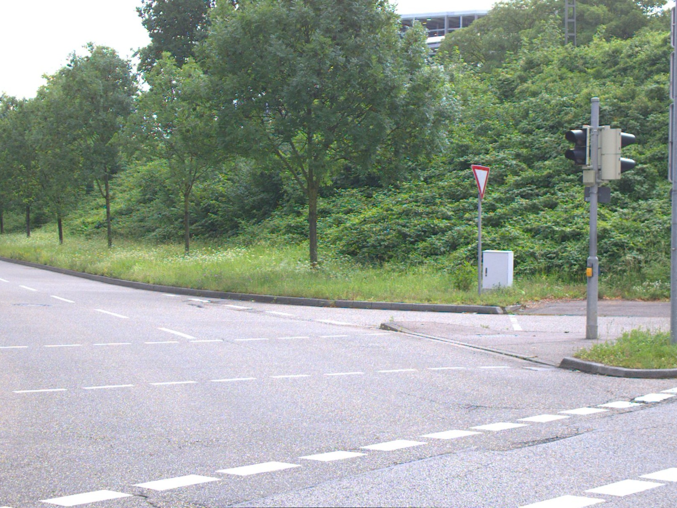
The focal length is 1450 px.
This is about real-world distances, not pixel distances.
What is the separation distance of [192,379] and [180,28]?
58.0 m

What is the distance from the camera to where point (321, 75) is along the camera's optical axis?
36.4 metres

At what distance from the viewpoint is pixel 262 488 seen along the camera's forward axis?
873 cm

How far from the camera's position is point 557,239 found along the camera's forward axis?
35.7 m

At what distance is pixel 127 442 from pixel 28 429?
0.99 m

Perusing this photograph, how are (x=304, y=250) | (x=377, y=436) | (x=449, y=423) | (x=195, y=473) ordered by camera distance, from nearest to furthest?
(x=195, y=473)
(x=377, y=436)
(x=449, y=423)
(x=304, y=250)

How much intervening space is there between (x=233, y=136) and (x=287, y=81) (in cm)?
277

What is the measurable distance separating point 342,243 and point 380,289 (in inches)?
417

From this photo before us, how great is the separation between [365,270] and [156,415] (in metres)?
25.9

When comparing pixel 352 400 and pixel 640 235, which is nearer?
pixel 352 400

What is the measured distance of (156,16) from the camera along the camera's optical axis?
2816 inches

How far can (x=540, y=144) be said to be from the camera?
141 feet

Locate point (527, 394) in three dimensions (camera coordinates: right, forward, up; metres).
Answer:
(1.82, 14.00, -1.34)

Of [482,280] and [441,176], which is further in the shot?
[441,176]

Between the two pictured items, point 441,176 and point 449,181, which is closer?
point 449,181

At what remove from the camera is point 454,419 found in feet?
39.2

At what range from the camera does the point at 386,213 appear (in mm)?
44054

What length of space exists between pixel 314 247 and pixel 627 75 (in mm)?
11077

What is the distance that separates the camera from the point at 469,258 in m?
36.0

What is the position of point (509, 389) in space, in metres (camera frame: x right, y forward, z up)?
(1.70, 14.40, -1.33)

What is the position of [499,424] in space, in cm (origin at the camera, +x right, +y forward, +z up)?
(130, 1174, -137)

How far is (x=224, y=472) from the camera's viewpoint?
364 inches

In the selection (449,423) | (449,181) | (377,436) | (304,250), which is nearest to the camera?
(377,436)
